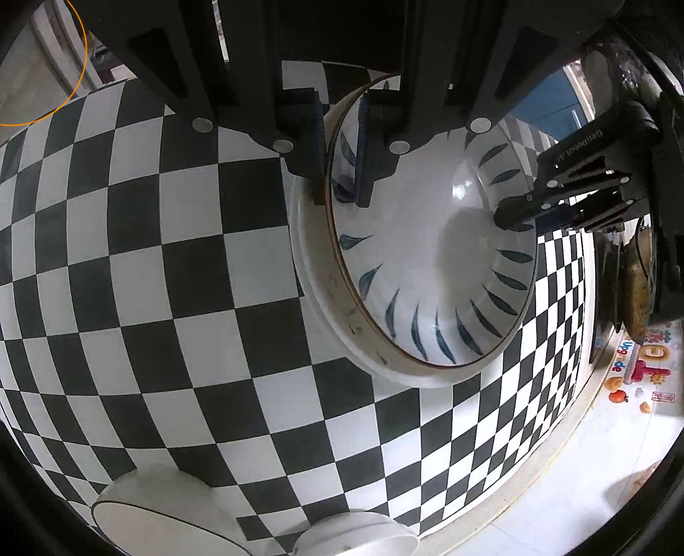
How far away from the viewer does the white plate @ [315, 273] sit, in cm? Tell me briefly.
Approximately 11.0 cm.

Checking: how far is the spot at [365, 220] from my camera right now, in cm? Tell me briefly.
The camera is 14.6 cm from the spot at [365, 220].

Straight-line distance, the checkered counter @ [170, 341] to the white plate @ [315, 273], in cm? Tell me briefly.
I'd say 9.9 cm.

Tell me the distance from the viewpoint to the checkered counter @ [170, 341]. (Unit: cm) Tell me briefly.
The camera is 12.6 cm from the checkered counter @ [170, 341].

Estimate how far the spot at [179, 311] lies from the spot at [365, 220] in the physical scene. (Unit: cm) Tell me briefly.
About 12.0 cm apart.

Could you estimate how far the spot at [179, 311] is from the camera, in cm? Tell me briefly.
About 12.9 cm from the camera.

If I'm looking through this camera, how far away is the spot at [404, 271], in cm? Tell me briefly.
That's 15.7 cm.

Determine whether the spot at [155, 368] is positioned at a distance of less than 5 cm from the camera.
no

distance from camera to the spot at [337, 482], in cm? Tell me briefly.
15.8 cm from the camera.

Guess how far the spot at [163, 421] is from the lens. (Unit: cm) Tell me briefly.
The depth is 11.9 cm.

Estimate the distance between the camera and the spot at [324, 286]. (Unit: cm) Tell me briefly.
About 10.9 cm from the camera.

